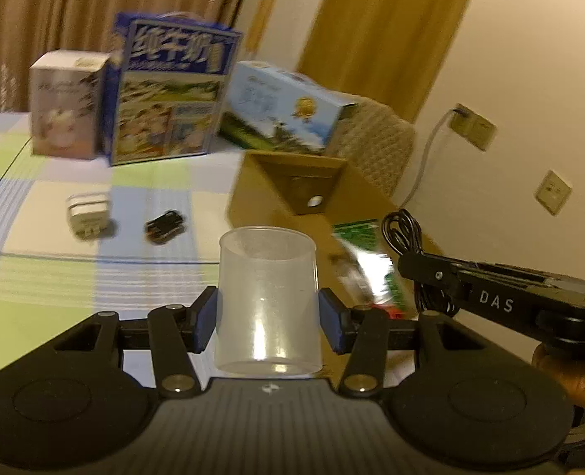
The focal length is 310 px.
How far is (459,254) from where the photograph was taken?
34.28 inches

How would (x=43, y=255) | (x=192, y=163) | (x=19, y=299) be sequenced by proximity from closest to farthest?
(x=19, y=299) → (x=43, y=255) → (x=192, y=163)

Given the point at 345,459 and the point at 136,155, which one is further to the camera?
the point at 136,155

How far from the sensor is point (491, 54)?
69.0 cm

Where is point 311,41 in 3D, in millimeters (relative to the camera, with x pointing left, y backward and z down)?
(-57, -680, -494)

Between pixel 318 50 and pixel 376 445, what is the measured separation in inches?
33.13

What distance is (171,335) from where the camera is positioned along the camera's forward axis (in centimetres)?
8.2

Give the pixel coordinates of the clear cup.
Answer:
(268, 300)

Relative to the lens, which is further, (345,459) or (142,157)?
(142,157)

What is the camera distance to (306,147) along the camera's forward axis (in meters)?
0.655

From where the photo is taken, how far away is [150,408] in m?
0.051

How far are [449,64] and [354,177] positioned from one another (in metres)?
0.693

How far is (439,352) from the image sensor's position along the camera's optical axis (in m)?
0.072

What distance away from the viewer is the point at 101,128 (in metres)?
0.483

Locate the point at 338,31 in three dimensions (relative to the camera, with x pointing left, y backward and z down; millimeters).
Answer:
(-130, -681, -534)

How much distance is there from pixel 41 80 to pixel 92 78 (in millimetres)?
99

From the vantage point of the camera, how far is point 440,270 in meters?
0.215

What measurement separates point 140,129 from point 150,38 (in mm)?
168
